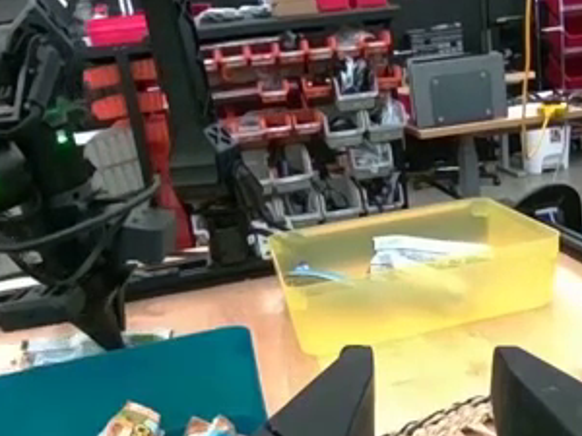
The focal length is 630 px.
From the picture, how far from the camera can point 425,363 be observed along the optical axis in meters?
0.498

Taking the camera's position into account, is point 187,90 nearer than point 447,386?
No

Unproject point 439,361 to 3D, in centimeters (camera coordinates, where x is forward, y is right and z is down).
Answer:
(49.5, 12.1, 11.6)

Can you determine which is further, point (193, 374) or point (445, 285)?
point (445, 285)

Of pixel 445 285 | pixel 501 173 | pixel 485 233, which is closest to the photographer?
pixel 445 285

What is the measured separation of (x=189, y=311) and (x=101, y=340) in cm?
15.4

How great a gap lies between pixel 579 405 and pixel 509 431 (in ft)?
0.058

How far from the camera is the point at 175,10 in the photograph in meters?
0.663

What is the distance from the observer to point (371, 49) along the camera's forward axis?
2616 mm

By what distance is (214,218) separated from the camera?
2.472 ft

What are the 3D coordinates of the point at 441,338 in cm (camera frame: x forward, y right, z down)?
(53.7, 13.2, 10.5)

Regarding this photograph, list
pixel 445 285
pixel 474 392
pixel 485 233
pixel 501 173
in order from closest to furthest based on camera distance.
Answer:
pixel 474 392 → pixel 445 285 → pixel 485 233 → pixel 501 173

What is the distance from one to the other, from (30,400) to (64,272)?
104 millimetres

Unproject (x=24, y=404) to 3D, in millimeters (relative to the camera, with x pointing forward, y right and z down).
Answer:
(443, -179, 127)

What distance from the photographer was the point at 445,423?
0.391m

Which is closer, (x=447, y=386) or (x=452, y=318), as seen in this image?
(x=447, y=386)

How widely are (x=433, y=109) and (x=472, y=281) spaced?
1.974 m

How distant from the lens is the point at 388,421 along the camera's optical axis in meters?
0.423

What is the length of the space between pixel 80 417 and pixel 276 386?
14.7 cm

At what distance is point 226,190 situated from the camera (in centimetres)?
72.2

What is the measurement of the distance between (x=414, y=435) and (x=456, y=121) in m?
2.178

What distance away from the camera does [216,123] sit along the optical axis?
2.350 feet

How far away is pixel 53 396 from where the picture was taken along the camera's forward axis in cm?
44.5
